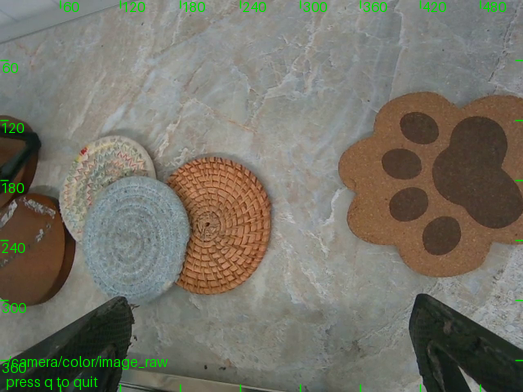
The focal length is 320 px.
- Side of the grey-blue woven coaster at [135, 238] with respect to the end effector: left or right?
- Left
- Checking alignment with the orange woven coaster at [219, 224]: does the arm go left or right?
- Left
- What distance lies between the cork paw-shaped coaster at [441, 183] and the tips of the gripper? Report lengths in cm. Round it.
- Roughly 16 centimetres
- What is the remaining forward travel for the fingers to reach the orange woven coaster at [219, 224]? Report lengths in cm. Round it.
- Roughly 14 centimetres
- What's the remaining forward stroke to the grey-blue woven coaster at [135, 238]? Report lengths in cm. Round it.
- Roughly 15 centimetres
